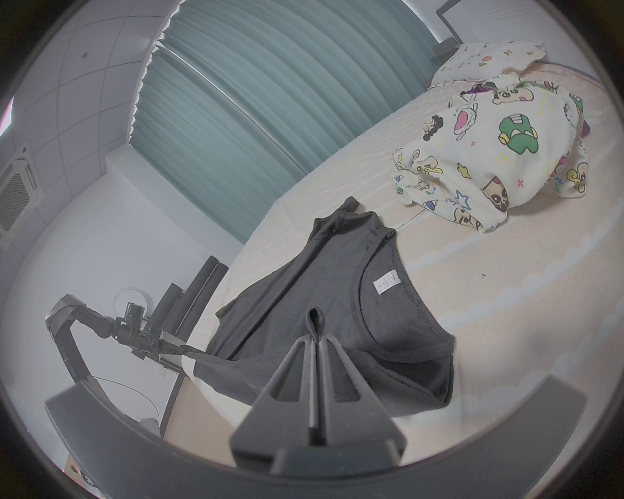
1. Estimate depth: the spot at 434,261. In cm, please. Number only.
16.8
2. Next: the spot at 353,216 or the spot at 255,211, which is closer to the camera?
spot at 353,216
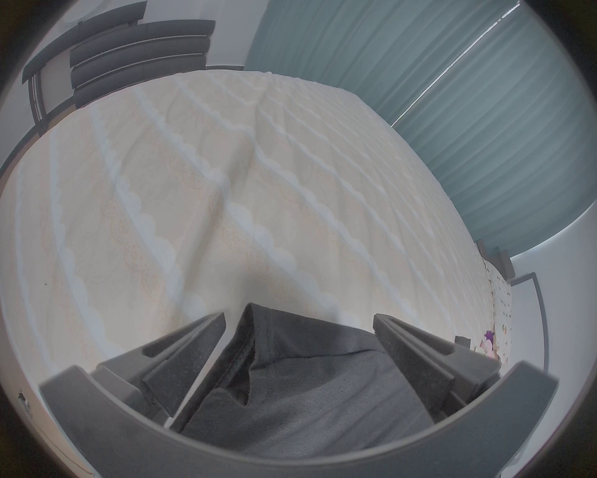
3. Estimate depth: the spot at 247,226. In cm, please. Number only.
13.6
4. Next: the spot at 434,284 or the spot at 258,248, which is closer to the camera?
spot at 258,248
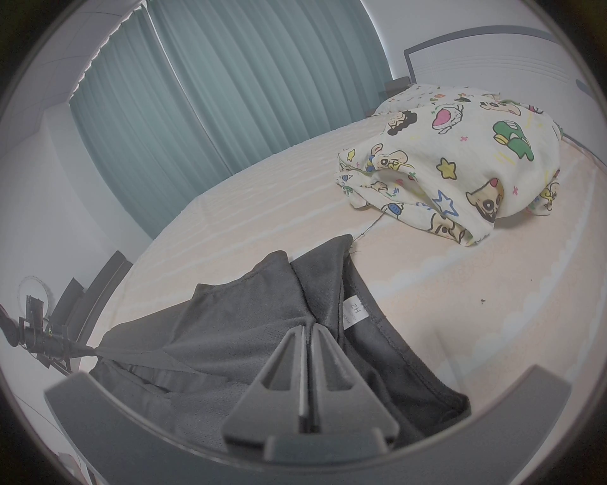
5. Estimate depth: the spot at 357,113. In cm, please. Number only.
120.8
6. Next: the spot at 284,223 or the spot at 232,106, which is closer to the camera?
spot at 284,223
